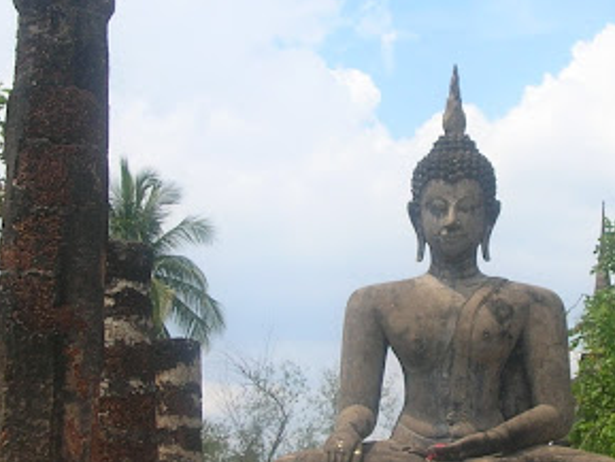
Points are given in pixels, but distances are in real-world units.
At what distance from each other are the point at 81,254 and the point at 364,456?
805cm

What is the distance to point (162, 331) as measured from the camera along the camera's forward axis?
3738 centimetres

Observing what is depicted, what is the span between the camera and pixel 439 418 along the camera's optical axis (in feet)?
69.8

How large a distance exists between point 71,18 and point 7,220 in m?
1.44

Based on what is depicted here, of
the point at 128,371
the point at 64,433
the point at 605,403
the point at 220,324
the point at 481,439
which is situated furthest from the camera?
the point at 220,324

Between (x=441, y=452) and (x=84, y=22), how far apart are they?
847 centimetres

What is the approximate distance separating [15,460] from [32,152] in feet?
6.72

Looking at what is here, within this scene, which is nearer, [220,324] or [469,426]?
[469,426]

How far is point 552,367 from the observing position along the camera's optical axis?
2118cm

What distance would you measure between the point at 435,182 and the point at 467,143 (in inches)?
26.1

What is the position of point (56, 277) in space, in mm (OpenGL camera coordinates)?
(-1614, -304, -12484)

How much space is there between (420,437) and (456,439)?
1.49 feet

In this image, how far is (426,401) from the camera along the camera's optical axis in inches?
843

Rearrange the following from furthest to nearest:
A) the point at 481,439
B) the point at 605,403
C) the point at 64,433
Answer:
the point at 605,403
the point at 481,439
the point at 64,433

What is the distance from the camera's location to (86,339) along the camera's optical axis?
41.0ft

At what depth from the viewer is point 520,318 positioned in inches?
843

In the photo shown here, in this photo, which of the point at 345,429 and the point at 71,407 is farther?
the point at 345,429

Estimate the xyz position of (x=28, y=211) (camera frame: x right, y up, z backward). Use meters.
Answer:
(-1.81, 0.12, -12.66)

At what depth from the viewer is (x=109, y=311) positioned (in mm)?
16182

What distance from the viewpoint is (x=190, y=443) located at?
2077cm

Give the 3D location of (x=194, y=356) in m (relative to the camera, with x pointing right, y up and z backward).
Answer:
(-1.23, -1.38, -21.12)

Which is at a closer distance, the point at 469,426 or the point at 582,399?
the point at 469,426

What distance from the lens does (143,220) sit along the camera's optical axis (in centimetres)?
3861
